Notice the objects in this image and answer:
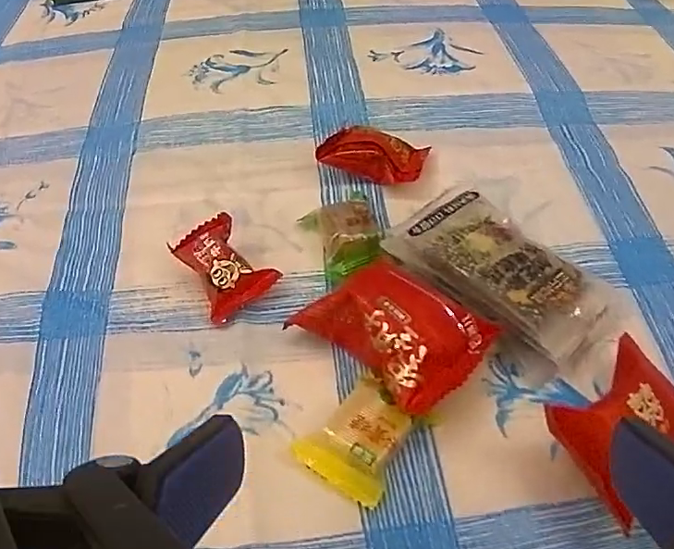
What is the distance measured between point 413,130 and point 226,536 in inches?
8.49

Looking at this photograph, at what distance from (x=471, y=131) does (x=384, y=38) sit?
0.333 ft

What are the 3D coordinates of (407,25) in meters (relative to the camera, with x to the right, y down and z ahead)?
(0.041, -0.155, 0.409)

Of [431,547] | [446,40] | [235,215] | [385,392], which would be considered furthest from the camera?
[446,40]

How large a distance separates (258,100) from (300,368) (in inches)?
6.56

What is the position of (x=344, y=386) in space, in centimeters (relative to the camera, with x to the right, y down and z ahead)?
(0.2, 3.9, 23.9)

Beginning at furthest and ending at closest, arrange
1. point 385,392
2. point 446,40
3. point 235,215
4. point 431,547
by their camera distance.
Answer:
point 446,40 → point 235,215 → point 385,392 → point 431,547

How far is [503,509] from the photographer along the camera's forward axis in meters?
0.206

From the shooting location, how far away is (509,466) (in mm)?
216

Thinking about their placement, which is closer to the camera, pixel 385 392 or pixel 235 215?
pixel 385 392

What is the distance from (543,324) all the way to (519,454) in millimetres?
46

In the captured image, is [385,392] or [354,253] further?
[354,253]

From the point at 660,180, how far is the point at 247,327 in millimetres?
209

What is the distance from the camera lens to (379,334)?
22.4 centimetres

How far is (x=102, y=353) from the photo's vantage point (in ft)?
0.819

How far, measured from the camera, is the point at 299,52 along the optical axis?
387mm

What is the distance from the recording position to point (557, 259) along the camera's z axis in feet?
0.821

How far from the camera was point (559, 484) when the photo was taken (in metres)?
0.210

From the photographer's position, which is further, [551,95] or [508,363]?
[551,95]

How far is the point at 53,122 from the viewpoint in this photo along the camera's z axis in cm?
34.8

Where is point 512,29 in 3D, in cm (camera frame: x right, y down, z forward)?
(10.8, -15.5, 40.7)

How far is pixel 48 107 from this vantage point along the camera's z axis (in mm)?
357

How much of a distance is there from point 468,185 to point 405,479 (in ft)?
0.482
